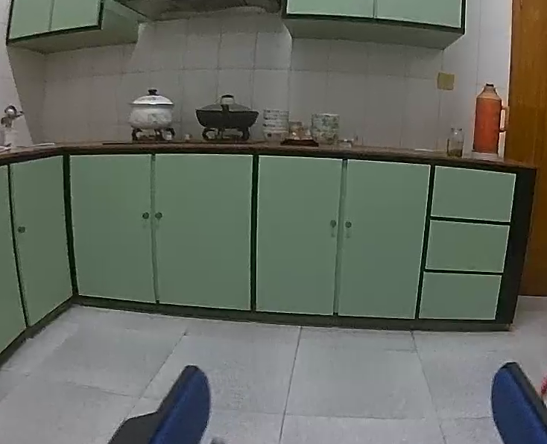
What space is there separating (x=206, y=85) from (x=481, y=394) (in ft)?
6.61

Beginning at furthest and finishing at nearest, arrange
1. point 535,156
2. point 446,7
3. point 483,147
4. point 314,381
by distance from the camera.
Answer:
point 535,156
point 483,147
point 446,7
point 314,381

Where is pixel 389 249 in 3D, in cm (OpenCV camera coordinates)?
(49.2, 11.5, 190.1)

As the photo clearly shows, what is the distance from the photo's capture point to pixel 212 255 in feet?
6.66

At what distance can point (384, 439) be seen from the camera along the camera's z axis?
1.22 metres

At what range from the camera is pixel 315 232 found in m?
1.94

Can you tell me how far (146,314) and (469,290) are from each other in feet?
4.94

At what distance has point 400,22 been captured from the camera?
5.922 ft

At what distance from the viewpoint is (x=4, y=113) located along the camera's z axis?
2093 millimetres

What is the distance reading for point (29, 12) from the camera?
2030 millimetres

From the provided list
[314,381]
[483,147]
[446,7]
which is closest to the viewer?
[314,381]

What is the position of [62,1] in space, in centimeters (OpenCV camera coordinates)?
(-112.9, -112.9, 199.3)

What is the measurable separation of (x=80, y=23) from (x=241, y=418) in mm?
1948

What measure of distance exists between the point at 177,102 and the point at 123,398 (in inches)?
63.62

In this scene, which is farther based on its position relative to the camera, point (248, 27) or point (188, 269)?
point (248, 27)

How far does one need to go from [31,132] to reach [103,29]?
0.83 meters

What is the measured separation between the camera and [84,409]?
4.387 ft

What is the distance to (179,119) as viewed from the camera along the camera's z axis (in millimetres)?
2466

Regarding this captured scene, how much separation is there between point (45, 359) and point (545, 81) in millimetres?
2814

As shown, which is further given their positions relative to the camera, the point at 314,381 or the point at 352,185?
the point at 352,185

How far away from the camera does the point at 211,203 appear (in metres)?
1.98

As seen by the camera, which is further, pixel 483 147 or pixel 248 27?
pixel 248 27

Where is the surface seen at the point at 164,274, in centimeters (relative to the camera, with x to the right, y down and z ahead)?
(-51.3, 23.8, 208.5)
